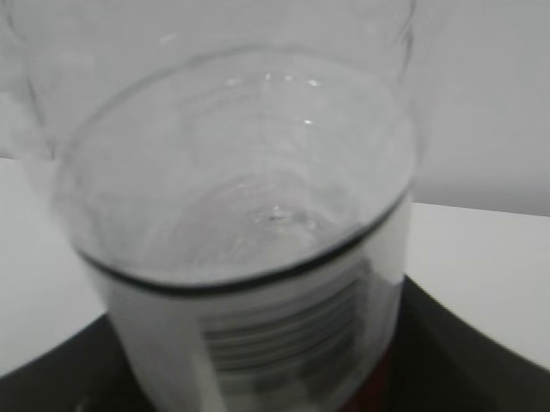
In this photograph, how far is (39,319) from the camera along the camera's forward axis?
0.296 meters

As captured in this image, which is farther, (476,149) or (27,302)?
(476,149)

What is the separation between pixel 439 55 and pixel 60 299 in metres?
0.346

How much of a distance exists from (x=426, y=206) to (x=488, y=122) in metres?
0.089

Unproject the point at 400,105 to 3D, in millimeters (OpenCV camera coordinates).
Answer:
(106, -73, 362)

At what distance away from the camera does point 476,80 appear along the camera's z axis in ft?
1.134

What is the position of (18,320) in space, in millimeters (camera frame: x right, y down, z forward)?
(-180, 91, 296)

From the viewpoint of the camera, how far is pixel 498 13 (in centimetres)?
31.8

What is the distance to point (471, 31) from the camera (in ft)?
1.075

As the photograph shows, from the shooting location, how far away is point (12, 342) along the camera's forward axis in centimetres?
27.9

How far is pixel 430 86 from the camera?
35.3 cm

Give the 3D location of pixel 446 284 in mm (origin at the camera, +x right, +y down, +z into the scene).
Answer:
(122, 68, 305)

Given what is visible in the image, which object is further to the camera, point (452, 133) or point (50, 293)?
point (452, 133)

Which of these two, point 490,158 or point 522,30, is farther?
point 490,158

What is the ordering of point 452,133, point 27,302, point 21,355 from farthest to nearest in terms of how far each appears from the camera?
1. point 452,133
2. point 27,302
3. point 21,355

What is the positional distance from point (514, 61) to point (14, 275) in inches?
16.90

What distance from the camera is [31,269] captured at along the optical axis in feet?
1.127

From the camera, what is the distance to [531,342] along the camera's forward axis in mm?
258

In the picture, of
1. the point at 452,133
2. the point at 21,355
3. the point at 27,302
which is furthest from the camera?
the point at 452,133

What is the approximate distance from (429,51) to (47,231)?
0.366 metres

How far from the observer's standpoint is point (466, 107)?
0.359 meters

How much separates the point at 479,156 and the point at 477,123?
0.107 feet

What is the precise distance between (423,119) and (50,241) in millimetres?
344
